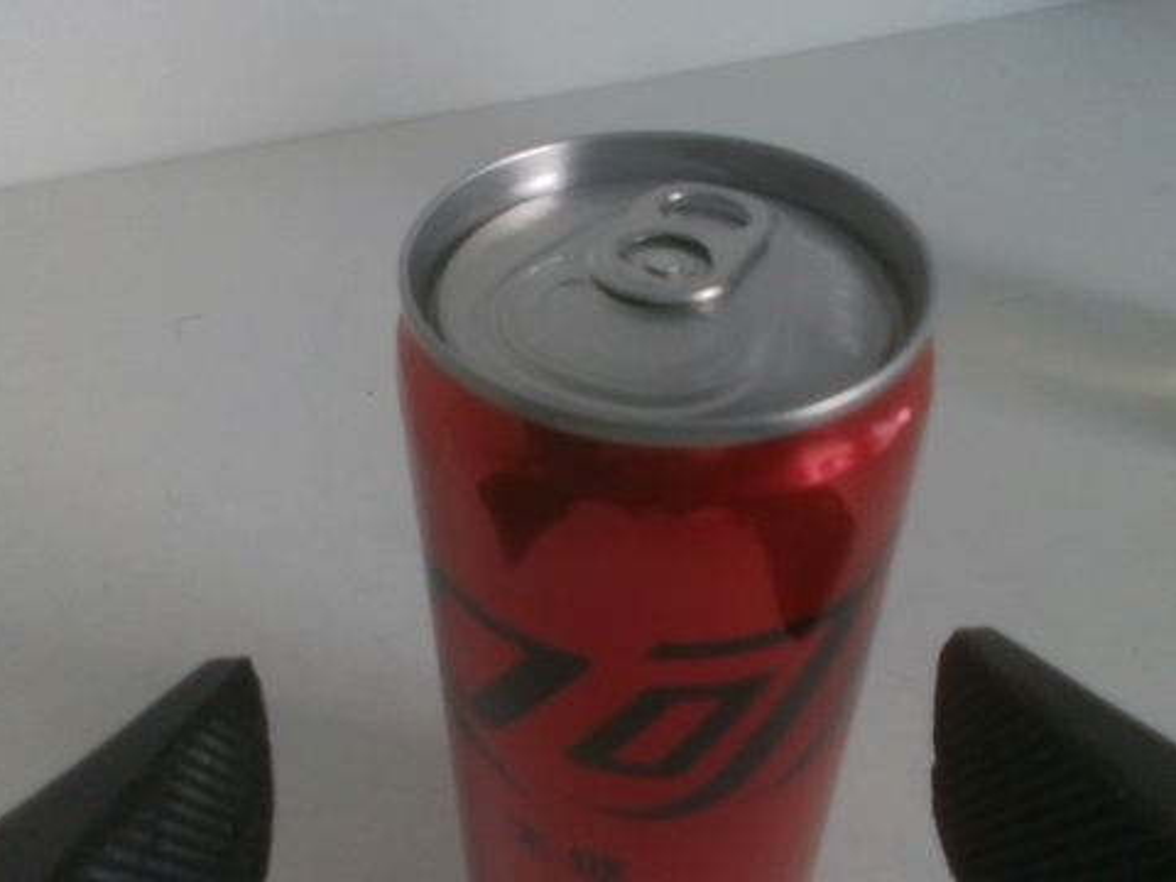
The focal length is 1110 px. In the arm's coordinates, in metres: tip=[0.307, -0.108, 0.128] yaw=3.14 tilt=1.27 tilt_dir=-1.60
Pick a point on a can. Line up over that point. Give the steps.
Can: pixel (665, 491)
Spot straight below the gripper: (611, 728)
Gap right in the image ~ 0.002 m
Gap up in the image ~ -0.001 m
Image right, in the arm's axes = (cos(yaw), sin(yaw)) = (cos(3.14), sin(3.14)) = (-1.000, 0.002)
Image up, in the arm's axes = (-sin(yaw), cos(yaw)) = (-0.002, -1.000)
Move = gap right * image right + gap up * image up = 0.002 * (-1.000, 0.002) + (-0.001) * (-0.002, -1.000) = (-0.002, 0.001) m
Goal = tip + move = (0.307, -0.108) + (-0.002, 0.001) = (0.305, -0.107) m
Length of the move = sqrt((-0.002)**2 + 0.001**2) = 0.002 m
Lined up before moving (within 0.02 m)? 0.002 < 0.02, so yes
